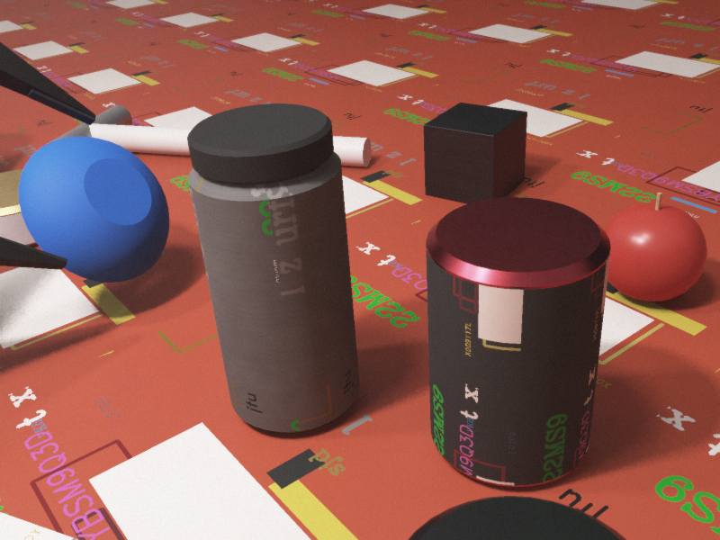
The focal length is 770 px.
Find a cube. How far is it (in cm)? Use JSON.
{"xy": [474, 153], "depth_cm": 56.7}
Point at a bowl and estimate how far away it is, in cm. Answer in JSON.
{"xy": [94, 208], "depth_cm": 44.0}
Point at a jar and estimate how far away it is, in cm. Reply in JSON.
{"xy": [277, 262], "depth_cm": 32.5}
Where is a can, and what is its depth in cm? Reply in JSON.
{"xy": [515, 337], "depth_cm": 29.5}
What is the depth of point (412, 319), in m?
0.46
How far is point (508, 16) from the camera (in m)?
1.13
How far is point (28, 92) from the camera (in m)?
0.45
